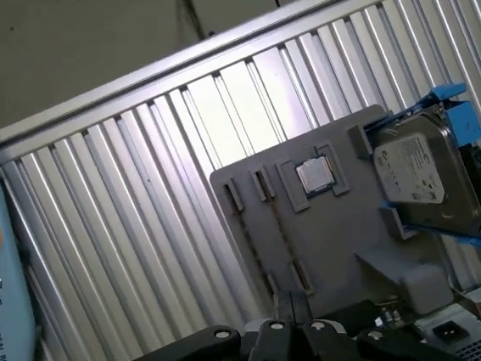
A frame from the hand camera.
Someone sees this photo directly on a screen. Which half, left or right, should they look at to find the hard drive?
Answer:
Right.
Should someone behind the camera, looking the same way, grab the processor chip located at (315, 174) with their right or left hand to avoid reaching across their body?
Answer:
Right.
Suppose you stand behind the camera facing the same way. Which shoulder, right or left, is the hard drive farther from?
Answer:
Left.
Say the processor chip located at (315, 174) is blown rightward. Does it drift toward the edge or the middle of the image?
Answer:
The edge.
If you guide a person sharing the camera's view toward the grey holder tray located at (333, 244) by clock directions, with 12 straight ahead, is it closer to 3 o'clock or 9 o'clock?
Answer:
3 o'clock.
